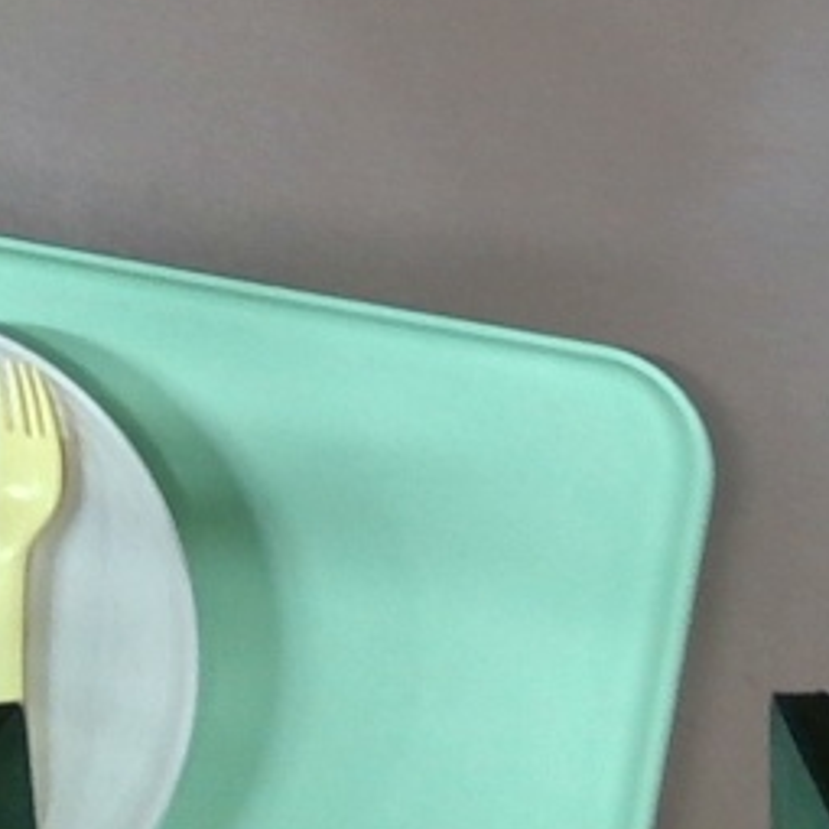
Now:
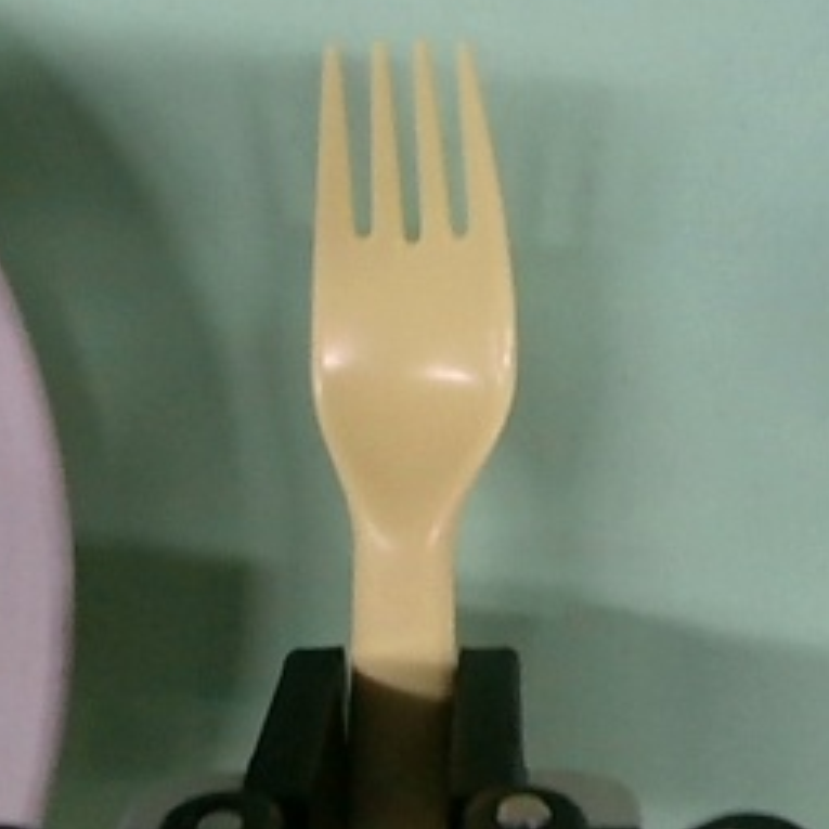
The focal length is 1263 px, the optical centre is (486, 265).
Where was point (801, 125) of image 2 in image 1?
[543, 478]
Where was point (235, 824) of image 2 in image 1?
on the gripper
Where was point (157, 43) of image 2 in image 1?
[258, 425]
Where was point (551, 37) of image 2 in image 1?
[432, 433]
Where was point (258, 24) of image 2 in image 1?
[303, 419]
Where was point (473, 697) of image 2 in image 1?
on the gripper
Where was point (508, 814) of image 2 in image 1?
on the gripper
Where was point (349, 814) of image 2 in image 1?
on the gripper
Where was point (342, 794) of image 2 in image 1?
on the gripper
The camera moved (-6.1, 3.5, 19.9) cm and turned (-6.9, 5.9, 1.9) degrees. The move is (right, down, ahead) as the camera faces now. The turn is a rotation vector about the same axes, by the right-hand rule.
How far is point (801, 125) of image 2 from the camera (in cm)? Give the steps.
Match in image 1: (543, 478)
Lens distortion: small
Without the rotation = (543, 478) rotated by (6.9, -5.9, -1.9) degrees = (417, 324)
Disparity in x = 417 - 801 = -384 px
Pixels from centre = 417 - 486 = -69 px
Depth = (focal length * move right - pixels from centre * move ahead) / disparity = (1263 * (-6.1) - (-69) * 19.9) / (-384) = (-7704.3 - (-1373.1)) / (-384) = -6331.2 / (-384) = 16.5 cm
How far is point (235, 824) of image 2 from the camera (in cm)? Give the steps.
Match in image 1: it moves with the camera, so can't triangulate
Estimated depth: about 11.7 cm
